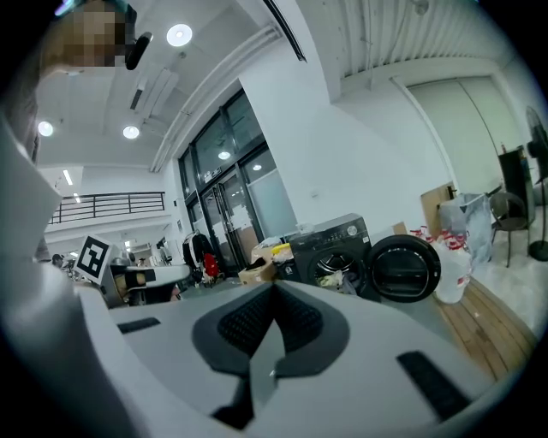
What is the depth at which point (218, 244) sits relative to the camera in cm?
336.3

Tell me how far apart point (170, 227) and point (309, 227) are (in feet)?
17.625

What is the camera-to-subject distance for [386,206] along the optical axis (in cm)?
129.3

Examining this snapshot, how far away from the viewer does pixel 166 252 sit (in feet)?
11.069

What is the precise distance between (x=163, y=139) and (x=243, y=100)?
9.700 feet

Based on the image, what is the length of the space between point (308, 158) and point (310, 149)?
0.456ft

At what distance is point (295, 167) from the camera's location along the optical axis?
1793 millimetres

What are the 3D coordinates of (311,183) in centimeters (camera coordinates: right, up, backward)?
(53.8, 47.0, -172.2)

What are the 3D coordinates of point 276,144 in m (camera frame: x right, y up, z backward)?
(0.070, 1.157, -1.880)

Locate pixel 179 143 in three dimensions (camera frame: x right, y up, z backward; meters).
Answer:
(-3.154, 2.508, -3.457)

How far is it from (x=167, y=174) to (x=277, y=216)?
4.898 meters

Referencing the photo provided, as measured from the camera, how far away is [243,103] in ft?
8.468

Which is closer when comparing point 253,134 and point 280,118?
point 280,118

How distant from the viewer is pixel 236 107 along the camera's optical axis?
8.876ft

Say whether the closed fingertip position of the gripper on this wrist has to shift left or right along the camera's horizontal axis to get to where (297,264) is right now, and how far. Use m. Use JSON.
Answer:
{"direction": "right", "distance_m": 0.211}

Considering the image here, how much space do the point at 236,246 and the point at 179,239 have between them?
2634 millimetres

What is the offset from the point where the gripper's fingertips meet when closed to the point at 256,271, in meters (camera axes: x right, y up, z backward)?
(-0.215, -0.699, -1.585)

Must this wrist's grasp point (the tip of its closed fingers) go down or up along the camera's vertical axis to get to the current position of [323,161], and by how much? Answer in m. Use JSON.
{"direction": "up", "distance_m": 0.811}

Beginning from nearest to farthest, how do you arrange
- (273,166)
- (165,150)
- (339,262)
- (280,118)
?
(339,262), (280,118), (273,166), (165,150)

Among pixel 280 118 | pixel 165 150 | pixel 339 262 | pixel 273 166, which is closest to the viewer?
pixel 339 262

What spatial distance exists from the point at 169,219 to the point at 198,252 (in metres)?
2.509

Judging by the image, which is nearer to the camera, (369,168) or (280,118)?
(369,168)

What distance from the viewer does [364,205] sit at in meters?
1.431

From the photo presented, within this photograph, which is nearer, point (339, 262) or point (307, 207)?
point (339, 262)

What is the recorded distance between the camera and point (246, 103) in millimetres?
2543

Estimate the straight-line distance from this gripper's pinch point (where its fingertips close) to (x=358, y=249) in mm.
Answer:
921

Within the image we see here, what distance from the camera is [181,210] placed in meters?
3.789
